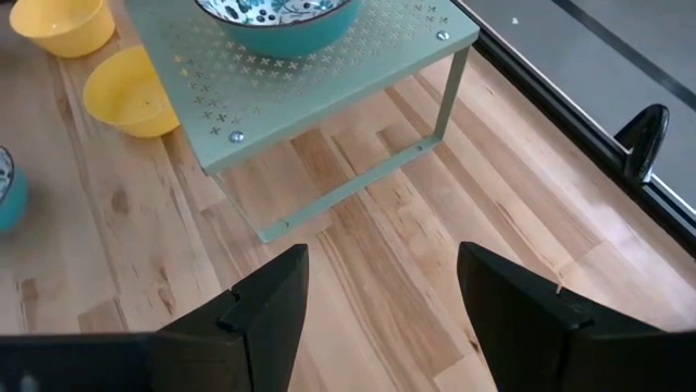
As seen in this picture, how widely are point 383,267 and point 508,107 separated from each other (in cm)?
25.0

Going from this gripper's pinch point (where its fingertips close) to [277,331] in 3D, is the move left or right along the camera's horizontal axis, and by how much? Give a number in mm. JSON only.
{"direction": "left", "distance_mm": 27}

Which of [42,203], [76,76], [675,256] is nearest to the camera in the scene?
[675,256]

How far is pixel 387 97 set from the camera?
0.44 meters

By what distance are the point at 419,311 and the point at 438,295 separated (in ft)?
0.08

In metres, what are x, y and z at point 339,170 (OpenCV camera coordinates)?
(-0.016, -0.029, 0.397)

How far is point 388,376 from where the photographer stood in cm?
30.6

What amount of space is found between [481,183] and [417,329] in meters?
0.17

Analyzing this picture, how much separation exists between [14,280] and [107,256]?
0.308ft

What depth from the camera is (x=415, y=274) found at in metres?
0.34

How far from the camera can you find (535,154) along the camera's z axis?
39.5 centimetres

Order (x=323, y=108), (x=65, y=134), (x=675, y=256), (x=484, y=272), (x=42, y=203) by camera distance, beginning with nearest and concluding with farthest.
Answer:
1. (x=484, y=272)
2. (x=323, y=108)
3. (x=675, y=256)
4. (x=42, y=203)
5. (x=65, y=134)

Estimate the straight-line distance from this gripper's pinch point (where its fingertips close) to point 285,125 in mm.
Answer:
155

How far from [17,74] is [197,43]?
406 mm

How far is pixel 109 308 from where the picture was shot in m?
0.34

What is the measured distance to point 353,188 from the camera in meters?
0.39

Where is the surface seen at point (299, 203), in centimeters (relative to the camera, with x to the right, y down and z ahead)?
(-5.9, 0.7, 38.2)

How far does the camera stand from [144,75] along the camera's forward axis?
17.83 inches

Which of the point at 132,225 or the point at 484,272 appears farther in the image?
the point at 132,225

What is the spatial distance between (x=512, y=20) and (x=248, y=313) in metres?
2.09

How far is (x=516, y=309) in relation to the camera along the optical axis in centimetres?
7.4

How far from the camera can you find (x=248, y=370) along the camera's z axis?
60mm

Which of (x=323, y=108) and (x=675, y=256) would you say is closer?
(x=323, y=108)

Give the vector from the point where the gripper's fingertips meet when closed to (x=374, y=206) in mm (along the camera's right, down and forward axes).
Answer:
(12, -8, 267)

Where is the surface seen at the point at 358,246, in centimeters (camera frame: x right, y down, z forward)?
(0.4, 5.1, 35.8)

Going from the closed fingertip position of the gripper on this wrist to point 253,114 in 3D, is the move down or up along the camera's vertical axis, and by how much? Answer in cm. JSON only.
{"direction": "up", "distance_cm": 7.5}

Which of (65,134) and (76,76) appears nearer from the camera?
(65,134)
